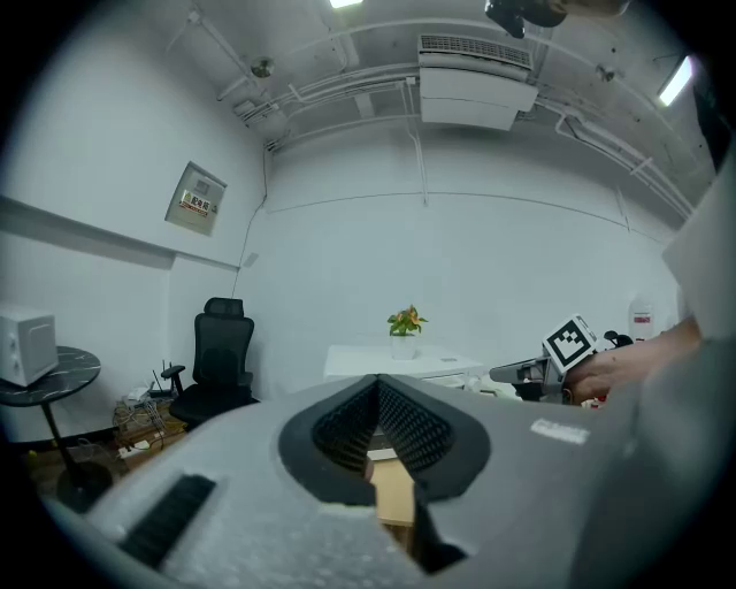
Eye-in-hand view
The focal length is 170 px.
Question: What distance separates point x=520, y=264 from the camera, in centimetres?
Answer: 106.5 cm

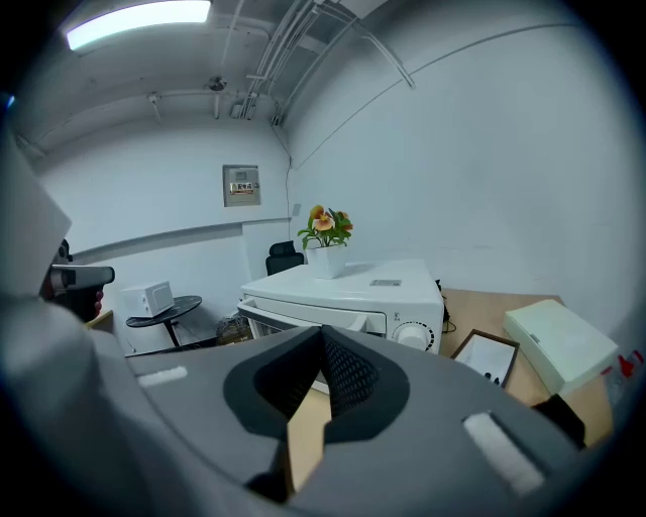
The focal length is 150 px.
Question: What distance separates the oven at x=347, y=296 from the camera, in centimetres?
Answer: 21.5 cm

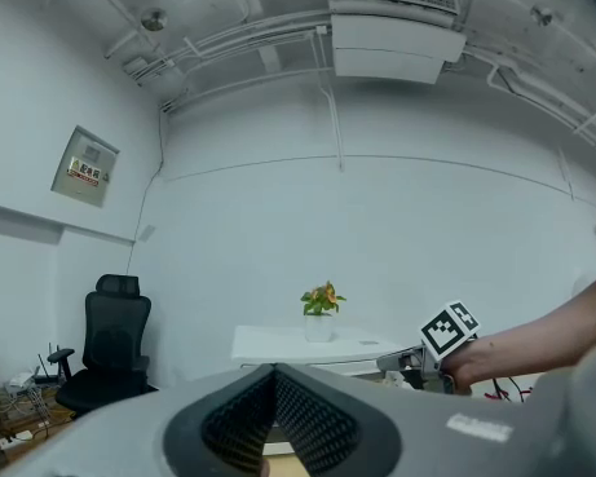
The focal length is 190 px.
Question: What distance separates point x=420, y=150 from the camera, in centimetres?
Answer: 135.5 cm

